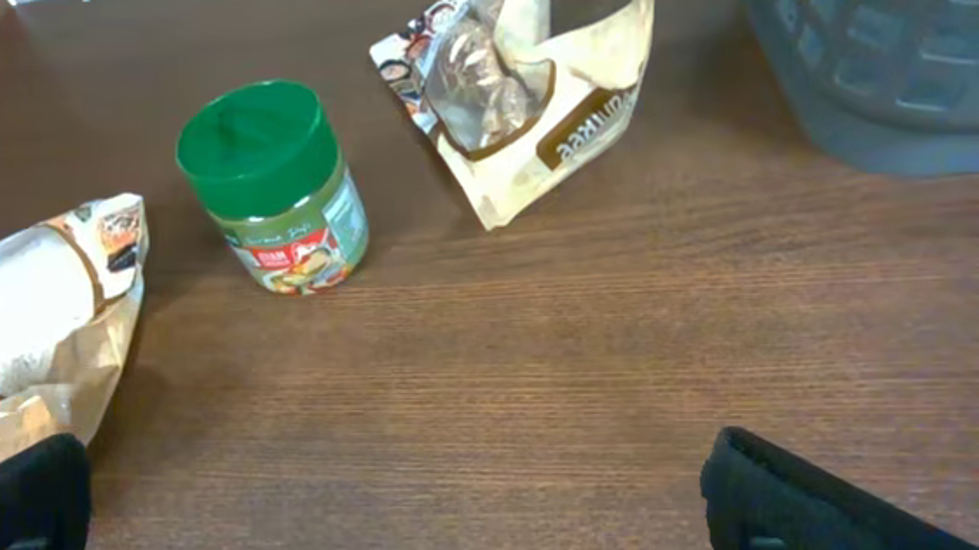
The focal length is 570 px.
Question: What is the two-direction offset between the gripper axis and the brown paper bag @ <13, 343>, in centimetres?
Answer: left 19.3, down 7.8

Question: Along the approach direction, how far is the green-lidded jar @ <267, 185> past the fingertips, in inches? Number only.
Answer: 5.9

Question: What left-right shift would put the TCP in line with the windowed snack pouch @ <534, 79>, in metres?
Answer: right 0.059

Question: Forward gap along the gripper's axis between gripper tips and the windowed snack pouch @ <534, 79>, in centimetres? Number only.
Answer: 23.9

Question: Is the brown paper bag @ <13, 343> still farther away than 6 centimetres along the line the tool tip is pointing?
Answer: Yes.

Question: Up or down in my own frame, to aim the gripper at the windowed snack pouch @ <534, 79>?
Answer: up

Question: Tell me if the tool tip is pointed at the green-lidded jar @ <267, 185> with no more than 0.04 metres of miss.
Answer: No.

